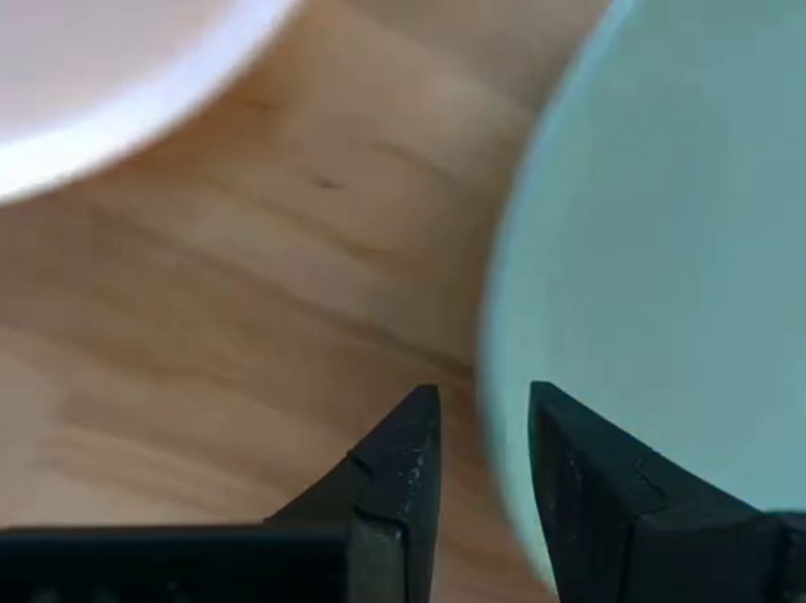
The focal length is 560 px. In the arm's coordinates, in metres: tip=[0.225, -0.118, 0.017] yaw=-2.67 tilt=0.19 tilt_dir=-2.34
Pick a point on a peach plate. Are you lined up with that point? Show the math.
Peach plate: at (26, 69)
Going straight down, the gripper lands at: (452, 347)
Gap right in the image ≈ -0.080 m
Gap up in the image ≈ 0.062 m
Image right, in the arm's axes = (cos(yaw), sin(yaw)) = (cos(-2.67), sin(-2.67)) = (-0.891, -0.454)
Image up, in the arm's axes = (-sin(yaw), cos(yaw)) = (0.454, -0.891)
Move = gap right * image right + gap up * image up = -0.080 * (-0.891, -0.454) + 0.062 * (0.454, -0.891) = (0.099, -0.019) m
Goal = tip + move = (0.225, -0.118) + (0.099, -0.019) = (0.324, -0.137) m
Length of the move = sqrt(0.099^2 + (-0.019)^2) = 0.101 m
Lined up (within 0.02 m)? 0.101 >= 0.02, so no
